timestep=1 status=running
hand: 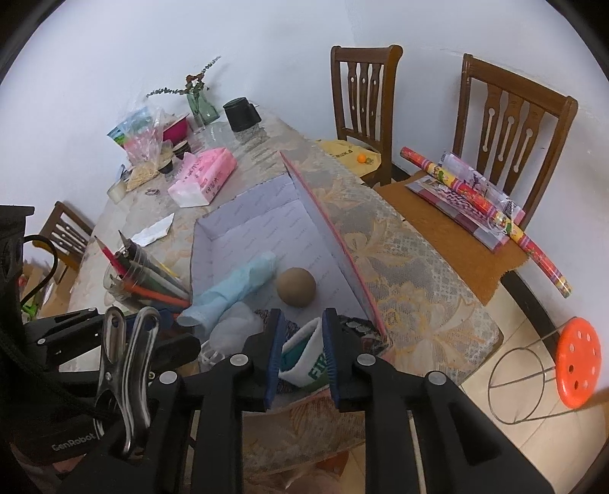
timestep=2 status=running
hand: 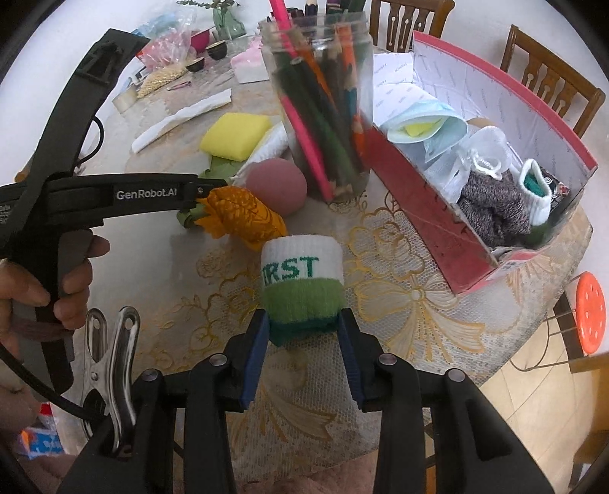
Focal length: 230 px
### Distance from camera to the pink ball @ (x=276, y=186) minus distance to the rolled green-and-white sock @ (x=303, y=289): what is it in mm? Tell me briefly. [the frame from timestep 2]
About 24 mm.

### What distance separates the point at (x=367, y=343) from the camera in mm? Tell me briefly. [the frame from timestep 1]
Approximately 168 mm.

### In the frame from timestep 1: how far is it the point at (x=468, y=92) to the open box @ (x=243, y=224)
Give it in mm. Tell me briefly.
Just about 784 mm.

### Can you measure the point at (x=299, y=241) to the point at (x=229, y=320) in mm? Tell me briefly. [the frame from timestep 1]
Straight line: 155 mm.

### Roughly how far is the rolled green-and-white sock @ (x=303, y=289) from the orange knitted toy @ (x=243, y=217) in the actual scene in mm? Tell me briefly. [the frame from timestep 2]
Looks like 48 mm.

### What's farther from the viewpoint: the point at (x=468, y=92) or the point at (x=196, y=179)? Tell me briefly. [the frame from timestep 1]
I'd go with the point at (x=468, y=92).

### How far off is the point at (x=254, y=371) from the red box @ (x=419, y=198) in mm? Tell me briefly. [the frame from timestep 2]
About 134 mm.

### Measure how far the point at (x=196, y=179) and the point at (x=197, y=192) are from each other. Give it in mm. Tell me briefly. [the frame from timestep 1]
That's roughly 27 mm.

